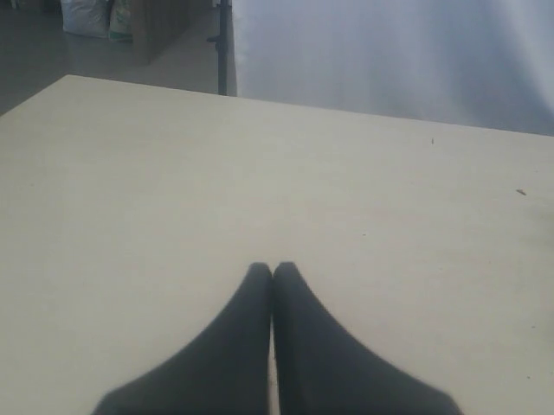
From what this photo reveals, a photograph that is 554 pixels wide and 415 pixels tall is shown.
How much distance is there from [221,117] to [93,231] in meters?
0.29

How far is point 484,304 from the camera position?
364 mm

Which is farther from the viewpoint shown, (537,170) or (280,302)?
(537,170)

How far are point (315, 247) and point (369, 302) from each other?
0.242ft

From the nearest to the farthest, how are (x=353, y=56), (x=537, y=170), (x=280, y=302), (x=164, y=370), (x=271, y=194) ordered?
1. (x=164, y=370)
2. (x=280, y=302)
3. (x=271, y=194)
4. (x=537, y=170)
5. (x=353, y=56)

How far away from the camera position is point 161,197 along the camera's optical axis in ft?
1.46

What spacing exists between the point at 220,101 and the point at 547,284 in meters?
0.49

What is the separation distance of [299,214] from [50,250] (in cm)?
23.1

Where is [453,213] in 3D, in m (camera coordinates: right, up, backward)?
(0.197, -0.028, -0.476)

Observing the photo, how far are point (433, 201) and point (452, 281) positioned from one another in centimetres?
13.2

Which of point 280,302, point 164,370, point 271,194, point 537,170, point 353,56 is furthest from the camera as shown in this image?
point 353,56

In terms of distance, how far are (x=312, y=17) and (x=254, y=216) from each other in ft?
2.02

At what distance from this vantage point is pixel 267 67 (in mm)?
958

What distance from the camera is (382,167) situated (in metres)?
0.55

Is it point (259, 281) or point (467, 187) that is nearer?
point (259, 281)

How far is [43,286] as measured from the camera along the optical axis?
0.33 meters

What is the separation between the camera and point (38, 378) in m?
0.27

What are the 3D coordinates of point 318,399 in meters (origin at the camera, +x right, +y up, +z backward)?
(0.005, -0.026, -0.053)

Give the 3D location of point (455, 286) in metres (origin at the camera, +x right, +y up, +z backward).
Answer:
(0.159, -0.087, -0.379)

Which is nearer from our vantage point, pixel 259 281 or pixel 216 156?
pixel 259 281

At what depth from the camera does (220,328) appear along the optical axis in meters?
0.08

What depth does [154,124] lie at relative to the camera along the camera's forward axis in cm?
58.2

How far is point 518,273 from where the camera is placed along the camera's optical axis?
40.4 centimetres
